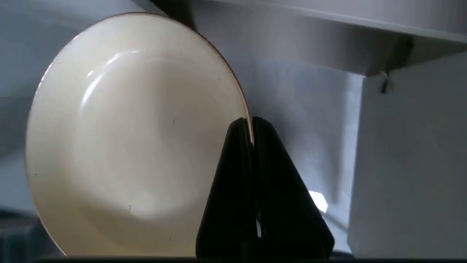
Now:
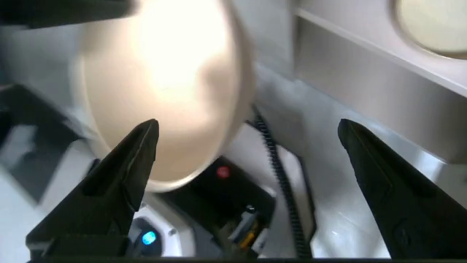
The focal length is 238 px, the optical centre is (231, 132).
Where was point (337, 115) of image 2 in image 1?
[263, 69]
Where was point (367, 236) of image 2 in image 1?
[328, 171]
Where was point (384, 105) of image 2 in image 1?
[296, 45]
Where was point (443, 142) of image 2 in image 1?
[360, 62]
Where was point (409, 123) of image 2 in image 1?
[325, 55]
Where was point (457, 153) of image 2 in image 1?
[375, 68]
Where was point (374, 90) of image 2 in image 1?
[282, 34]
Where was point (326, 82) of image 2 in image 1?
[235, 42]
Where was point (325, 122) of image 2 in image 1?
[254, 80]
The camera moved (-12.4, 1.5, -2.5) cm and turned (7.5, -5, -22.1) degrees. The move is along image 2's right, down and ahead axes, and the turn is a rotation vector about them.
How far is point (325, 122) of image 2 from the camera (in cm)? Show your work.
Same point in image 1: (254, 80)
Lens distortion: small
Without the rotation = (254, 80) rotated by (-7.5, 5, 22.1) degrees = (286, 127)
Shift in x = 286 - 325 = -39 px
Pixels from centre = 286 - 231 = 55 px
Depth = (focal length × move right - pixels from centre × move ahead) / shift = (238 × (-12.4) - 55 × (-2.5)) / (-39) = (-2951.2 - (-137.5)) / (-39) = -2813.7 / (-39) = 72.1 cm
